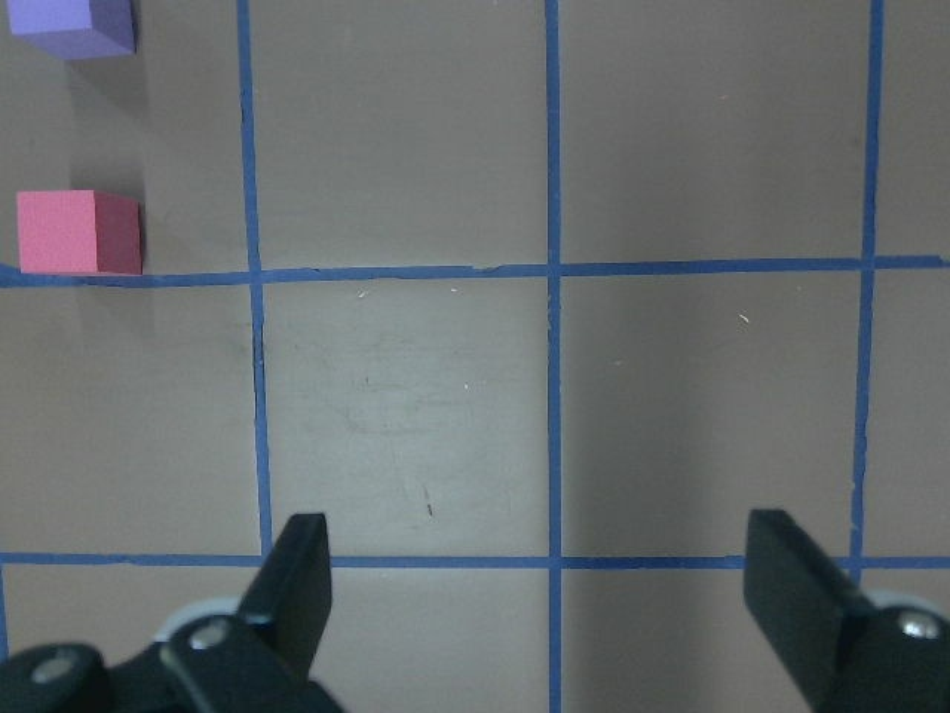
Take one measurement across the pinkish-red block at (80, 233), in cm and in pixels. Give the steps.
Actual span ≈ 6.0 cm
Opposite edges: (80, 190), (80, 274)
Apparent span = 274 − 190 = 84 px
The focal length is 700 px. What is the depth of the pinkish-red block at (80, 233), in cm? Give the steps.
Distance = focal length × actual span ÷ apparent span = 700 × 6.0 ÷ 84 = 50.0 cm
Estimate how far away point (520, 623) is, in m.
0.576
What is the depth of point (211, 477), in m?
0.578
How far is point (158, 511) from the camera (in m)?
0.584
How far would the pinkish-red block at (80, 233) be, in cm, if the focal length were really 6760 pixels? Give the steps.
Distance = focal length × actual span ÷ apparent span = 6760 × 6.0 ÷ 84 = 482.9 cm
